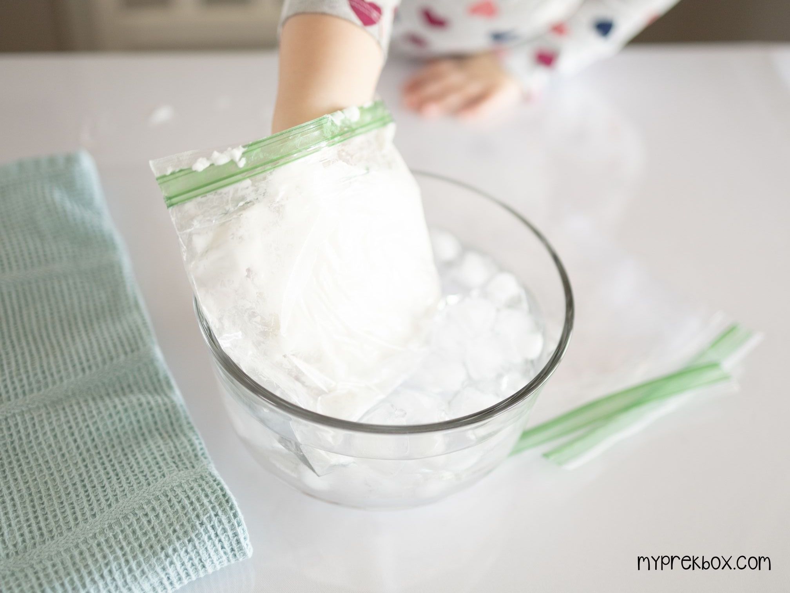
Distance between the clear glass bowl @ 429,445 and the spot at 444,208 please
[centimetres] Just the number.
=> 21
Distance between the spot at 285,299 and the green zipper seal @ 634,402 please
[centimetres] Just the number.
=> 26
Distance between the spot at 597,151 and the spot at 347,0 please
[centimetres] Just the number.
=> 34
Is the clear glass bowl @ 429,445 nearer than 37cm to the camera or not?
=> No.
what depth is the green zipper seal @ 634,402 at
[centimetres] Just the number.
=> 70
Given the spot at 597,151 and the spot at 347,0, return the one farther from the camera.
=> spot at 597,151
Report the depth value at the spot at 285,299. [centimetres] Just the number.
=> 57
